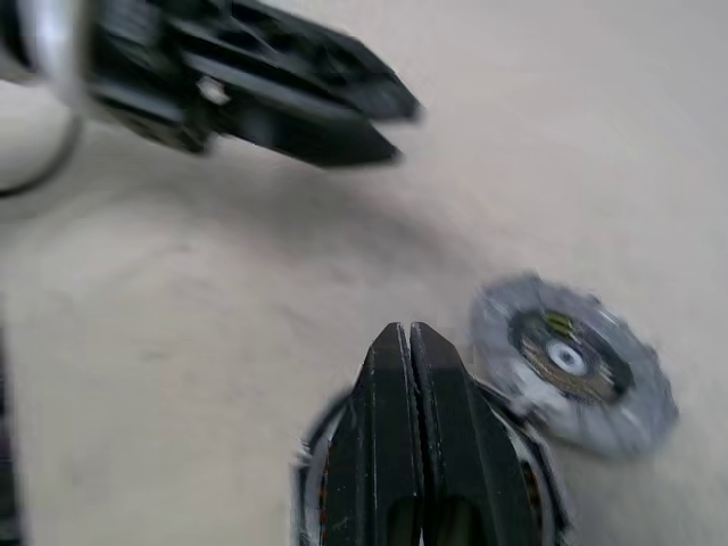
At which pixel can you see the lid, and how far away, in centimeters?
(569, 358), 17.8 centimeters

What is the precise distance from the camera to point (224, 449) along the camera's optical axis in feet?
0.513

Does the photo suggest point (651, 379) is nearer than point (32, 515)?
No

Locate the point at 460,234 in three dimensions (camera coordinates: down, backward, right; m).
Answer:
(-0.020, -0.230, 0.052)

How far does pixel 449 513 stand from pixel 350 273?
0.155m

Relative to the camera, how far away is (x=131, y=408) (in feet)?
0.532

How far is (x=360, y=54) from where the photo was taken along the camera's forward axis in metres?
0.144

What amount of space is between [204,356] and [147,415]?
29 millimetres

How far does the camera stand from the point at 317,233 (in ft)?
0.734

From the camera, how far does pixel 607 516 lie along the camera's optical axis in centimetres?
15.3

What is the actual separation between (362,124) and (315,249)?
0.080 metres

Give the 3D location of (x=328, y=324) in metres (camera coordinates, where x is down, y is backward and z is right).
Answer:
(0.022, -0.193, -0.013)

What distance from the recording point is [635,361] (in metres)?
0.180

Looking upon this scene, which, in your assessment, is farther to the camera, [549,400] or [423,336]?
[549,400]

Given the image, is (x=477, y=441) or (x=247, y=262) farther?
(x=247, y=262)

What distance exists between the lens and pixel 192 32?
0.438 feet

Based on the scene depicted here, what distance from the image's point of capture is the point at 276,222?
8.89 inches
